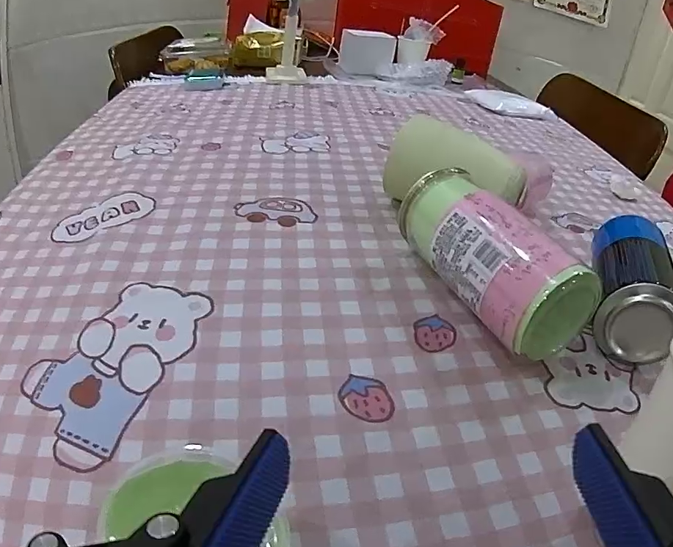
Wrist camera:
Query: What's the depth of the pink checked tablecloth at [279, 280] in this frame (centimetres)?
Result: Maybe 29.3 centimetres.
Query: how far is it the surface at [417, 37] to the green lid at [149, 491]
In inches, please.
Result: My estimate is 36.0 inches.
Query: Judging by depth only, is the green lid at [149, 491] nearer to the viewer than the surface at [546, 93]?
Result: Yes.
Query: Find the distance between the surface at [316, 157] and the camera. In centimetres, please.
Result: That's 46.2 centimetres.
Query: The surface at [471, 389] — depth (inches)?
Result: I'd say 9.0 inches.
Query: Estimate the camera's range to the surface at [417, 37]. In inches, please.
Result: It's 32.7 inches away.
